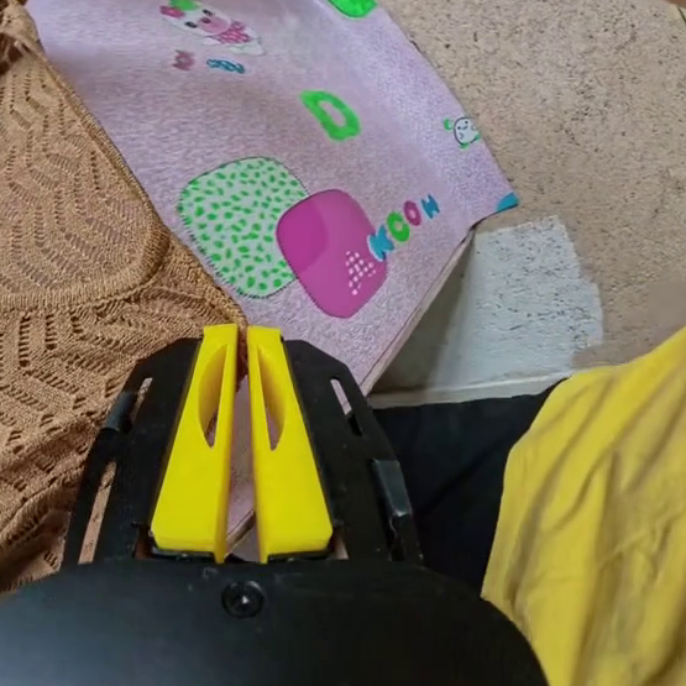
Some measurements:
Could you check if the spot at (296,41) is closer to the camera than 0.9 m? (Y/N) Y.
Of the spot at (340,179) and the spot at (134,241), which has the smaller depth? spot at (134,241)
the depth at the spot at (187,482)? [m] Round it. 0.07
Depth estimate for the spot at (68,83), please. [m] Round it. 0.17
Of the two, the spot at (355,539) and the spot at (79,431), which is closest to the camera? spot at (355,539)
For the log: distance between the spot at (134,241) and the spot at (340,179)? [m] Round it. 0.25
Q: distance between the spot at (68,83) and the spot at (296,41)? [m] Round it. 0.35
